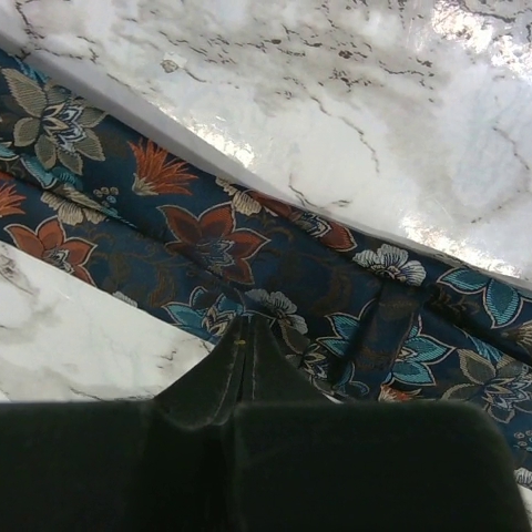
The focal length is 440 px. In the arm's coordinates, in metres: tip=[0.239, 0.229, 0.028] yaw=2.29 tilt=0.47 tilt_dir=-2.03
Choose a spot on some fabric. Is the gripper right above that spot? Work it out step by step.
Fabric: at (384, 321)
Spot straight below the gripper: (259, 304)
Gap right in the picture ≈ 0.044 m
Gap up in the picture ≈ 0.004 m
Picture right, in the arm's axes = (cos(yaw), sin(yaw)) = (cos(2.29), sin(2.29)) = (-0.659, 0.752)
Picture up, in the arm's axes = (-sin(yaw), cos(yaw)) = (-0.752, -0.659)
Move = gap right × picture right + gap up × picture up = 0.044 × (-0.659, 0.752) + 0.004 × (-0.752, -0.659) = (-0.032, 0.030) m
New position = tip + move = (0.239, 0.229) + (-0.032, 0.030) = (0.207, 0.259) m
Distance to move = √((-0.032)² + 0.030²) = 0.044 m
Lined up (within 0.02 m)? 0.044 ≥ 0.02, so no
